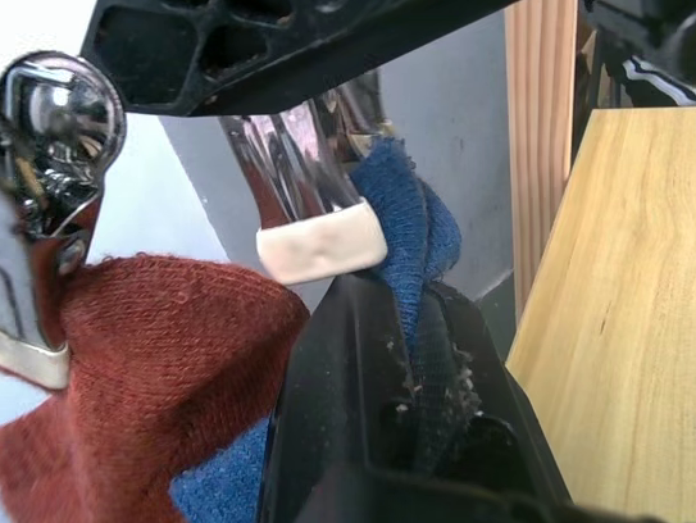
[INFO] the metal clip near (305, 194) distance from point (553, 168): 373 mm
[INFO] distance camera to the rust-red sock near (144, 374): 83 mm
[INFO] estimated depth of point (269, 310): 86 mm
